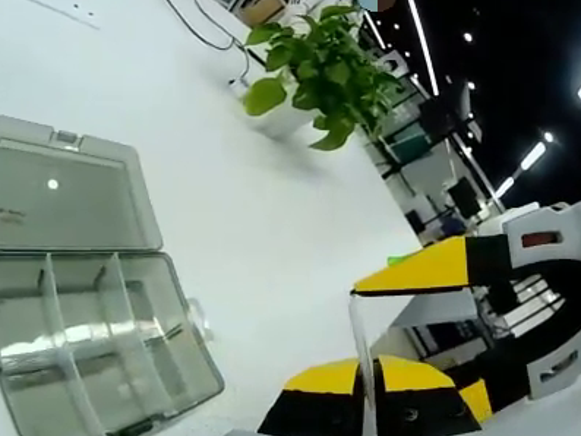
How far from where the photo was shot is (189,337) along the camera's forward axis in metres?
0.214

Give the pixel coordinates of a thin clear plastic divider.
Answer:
[360,335]

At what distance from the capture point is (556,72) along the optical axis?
220.3 centimetres

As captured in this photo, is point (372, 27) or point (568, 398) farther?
point (372, 27)

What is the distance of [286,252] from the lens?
467 millimetres

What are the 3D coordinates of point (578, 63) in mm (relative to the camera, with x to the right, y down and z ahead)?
(2785, -1669, 1797)

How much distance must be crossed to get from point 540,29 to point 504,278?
12.492 ft

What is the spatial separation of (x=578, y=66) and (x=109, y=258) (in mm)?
3750

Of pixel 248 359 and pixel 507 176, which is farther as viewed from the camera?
pixel 507 176

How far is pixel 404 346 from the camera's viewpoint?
259.0 centimetres

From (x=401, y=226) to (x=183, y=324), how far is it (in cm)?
136.6

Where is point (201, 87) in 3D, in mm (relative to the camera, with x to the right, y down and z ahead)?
(-175, -235, 519)

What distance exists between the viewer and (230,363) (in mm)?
270

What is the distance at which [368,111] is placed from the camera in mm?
588

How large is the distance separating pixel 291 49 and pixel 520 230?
1.857ft

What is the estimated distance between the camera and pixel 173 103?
42.3cm

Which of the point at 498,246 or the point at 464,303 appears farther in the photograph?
the point at 464,303

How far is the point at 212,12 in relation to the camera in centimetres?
80.0
